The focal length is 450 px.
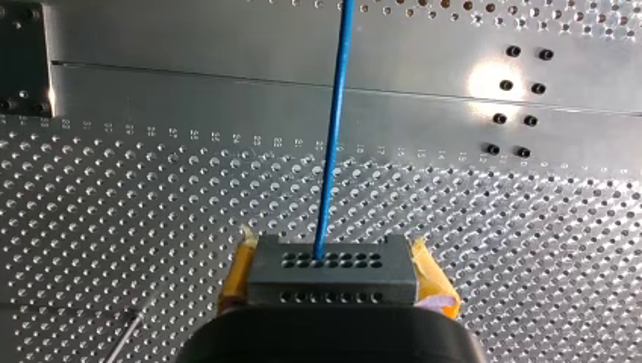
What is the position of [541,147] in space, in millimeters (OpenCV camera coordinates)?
(210, -45, 440)

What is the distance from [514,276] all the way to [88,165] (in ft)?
1.462

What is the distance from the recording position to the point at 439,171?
0.447 meters

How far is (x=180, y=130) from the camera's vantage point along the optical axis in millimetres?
434

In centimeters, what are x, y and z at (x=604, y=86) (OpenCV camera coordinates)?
(26.0, -9.9, 42.3)

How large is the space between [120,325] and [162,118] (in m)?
0.236

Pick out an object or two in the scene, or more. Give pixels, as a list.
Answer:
- blue cable (329,152)
- black connector (332,271)

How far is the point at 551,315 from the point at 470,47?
30.1cm

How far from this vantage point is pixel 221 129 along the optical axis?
0.434 meters

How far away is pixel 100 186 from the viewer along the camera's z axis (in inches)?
17.75

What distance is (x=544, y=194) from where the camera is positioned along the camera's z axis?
45.5 cm

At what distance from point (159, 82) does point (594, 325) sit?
1.701ft

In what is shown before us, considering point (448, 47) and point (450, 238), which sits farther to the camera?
point (450, 238)

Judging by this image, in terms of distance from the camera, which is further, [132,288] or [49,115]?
[132,288]

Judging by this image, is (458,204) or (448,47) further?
(458,204)

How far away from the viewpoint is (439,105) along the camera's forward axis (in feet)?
1.402

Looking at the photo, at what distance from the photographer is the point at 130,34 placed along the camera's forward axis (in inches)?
16.02

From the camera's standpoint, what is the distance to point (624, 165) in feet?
1.465
